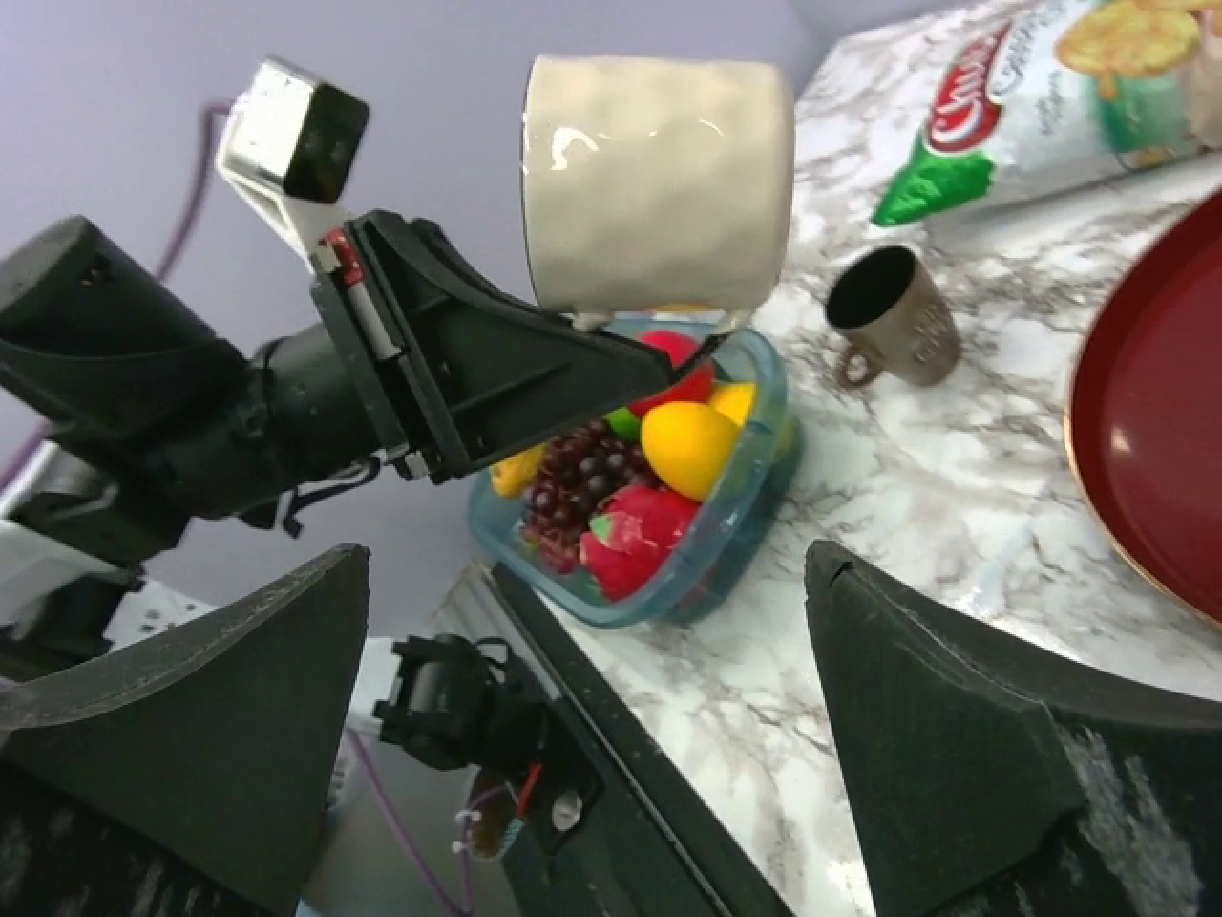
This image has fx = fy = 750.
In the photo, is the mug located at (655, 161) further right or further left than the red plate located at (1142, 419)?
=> left
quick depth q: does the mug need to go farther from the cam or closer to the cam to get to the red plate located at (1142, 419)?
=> farther
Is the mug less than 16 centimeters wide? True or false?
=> true
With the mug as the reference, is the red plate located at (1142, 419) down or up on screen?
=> down
